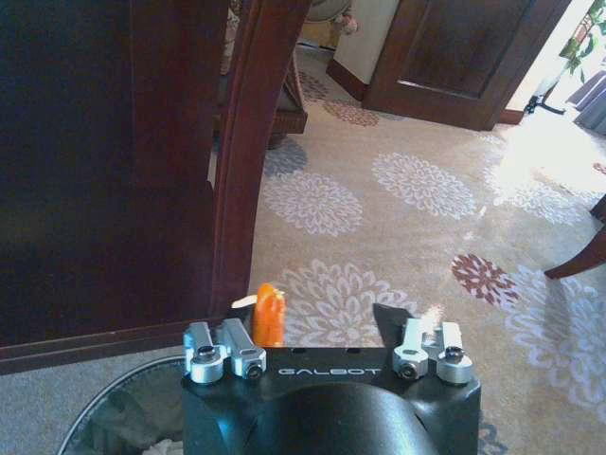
Operator: How far away from the viewer does the point at 536,254 sit? Roughly is fine.
Robot: about 1.3 meters
Operator: In the actual world, the point at 409,125 is how far from the point at 308,298? Roughly is fine.
Robot: about 1.4 meters
Operator: what depth is the point at 283,148 at
Roughly is fine.
Robot: about 1.4 meters
Operator: What's the z-distance of the point at 581,412 from the camera? Roughly is fine.
Robot: about 0.8 meters
Operator: Given the point at 409,125 and the point at 308,298, return the one farther from the camera.
Robot: the point at 409,125
Operator: Can you see whether the point at 19,400 or the point at 505,166 is farther from the camera?
Robot: the point at 505,166
